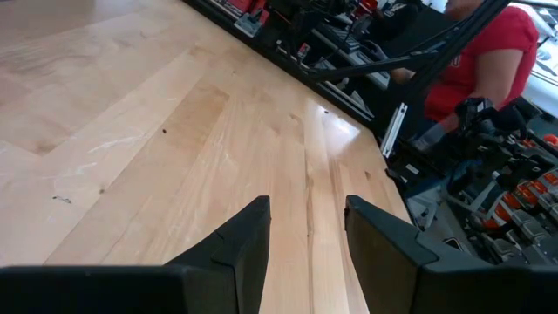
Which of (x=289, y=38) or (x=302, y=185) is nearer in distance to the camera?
(x=302, y=185)

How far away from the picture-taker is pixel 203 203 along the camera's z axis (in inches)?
10.01

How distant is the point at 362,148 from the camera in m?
0.601

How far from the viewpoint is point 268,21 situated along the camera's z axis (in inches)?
25.85

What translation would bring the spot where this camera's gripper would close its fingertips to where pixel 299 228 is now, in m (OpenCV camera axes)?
(0.010, 0.056, 0.198)

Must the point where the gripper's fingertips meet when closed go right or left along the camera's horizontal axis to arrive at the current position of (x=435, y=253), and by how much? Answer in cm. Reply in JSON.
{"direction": "right", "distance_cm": 2.4}

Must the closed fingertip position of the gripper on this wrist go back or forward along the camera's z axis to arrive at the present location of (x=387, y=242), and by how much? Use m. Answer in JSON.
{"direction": "back", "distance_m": 0.040}

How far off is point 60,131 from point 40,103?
0.107 feet

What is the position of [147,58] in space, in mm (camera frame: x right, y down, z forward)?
(-172, -131, 361)

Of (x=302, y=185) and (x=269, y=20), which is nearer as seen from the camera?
(x=302, y=185)

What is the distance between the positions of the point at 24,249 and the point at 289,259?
0.637ft

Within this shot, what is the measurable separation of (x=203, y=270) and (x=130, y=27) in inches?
17.57

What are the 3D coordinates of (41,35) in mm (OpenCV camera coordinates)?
(-240, -124, 280)

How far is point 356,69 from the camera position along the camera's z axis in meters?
0.710

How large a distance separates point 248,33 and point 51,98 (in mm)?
500

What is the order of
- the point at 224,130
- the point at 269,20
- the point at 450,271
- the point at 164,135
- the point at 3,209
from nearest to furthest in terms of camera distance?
the point at 450,271
the point at 3,209
the point at 164,135
the point at 224,130
the point at 269,20

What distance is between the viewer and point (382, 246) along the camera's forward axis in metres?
0.073

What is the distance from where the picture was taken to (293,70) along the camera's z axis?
0.689m

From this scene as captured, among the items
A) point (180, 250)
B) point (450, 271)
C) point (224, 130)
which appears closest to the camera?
point (450, 271)

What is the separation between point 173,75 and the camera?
0.369 meters

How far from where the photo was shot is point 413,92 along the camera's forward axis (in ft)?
2.307

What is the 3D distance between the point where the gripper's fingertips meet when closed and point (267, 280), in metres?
0.154

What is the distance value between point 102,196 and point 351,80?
734 mm

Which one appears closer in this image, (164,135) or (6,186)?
(6,186)

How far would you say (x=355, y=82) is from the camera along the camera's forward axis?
0.813 m

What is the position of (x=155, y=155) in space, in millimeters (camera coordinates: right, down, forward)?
(-116, -4, 259)

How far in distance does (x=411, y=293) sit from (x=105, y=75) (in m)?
0.336
